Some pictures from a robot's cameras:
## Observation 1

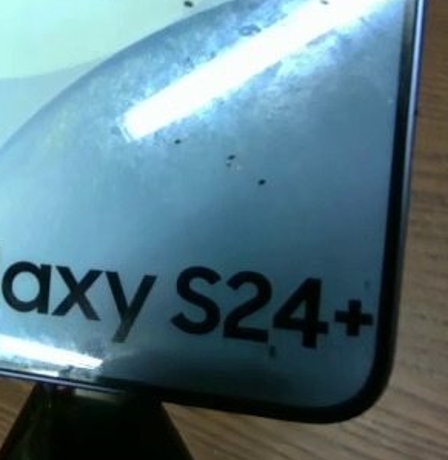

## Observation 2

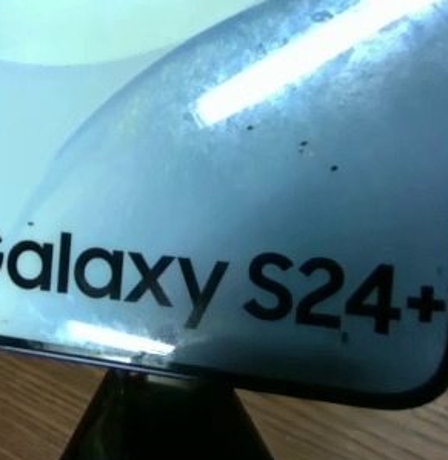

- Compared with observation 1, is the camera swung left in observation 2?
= yes
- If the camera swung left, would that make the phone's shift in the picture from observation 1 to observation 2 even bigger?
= yes
